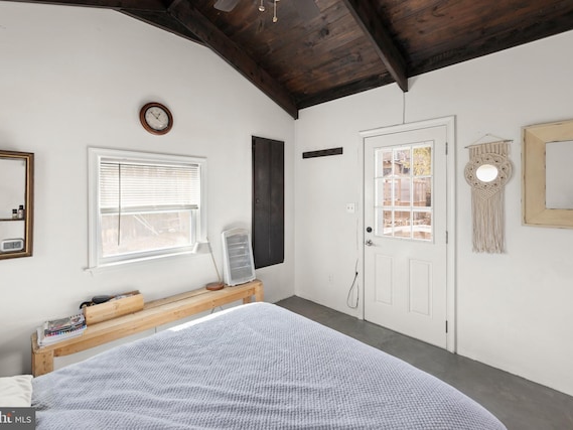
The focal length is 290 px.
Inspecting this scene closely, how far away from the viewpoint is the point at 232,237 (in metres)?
3.31

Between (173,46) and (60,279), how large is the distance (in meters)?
2.34

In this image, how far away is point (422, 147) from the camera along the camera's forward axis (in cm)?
287

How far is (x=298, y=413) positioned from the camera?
102 centimetres

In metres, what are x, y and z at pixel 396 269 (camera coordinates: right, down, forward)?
(1.17, 0.58, 3.09)

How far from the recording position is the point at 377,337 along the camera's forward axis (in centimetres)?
297

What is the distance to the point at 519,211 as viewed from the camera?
2.31 metres

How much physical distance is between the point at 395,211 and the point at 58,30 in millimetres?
3337

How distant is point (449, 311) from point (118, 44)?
382 centimetres

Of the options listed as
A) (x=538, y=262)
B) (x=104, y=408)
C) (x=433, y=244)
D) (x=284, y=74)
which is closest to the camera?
(x=104, y=408)

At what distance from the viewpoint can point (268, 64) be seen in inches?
137

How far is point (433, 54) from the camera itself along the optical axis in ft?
8.85

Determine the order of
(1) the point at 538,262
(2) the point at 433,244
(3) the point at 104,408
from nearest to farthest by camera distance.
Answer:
(3) the point at 104,408 < (1) the point at 538,262 < (2) the point at 433,244

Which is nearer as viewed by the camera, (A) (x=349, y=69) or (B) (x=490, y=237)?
(B) (x=490, y=237)

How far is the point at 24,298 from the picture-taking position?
7.10ft

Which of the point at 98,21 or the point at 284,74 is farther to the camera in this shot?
the point at 284,74

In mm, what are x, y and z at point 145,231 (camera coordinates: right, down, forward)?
(-1351, 154, 2797)

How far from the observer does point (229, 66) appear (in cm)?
334

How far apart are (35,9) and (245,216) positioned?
2.46m

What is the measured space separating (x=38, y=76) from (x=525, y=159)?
375 cm

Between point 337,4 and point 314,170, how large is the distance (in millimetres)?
1832

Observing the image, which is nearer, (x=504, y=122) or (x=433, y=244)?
(x=504, y=122)

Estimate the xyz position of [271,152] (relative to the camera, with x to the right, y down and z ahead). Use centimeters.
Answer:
(-19, -81, 377)
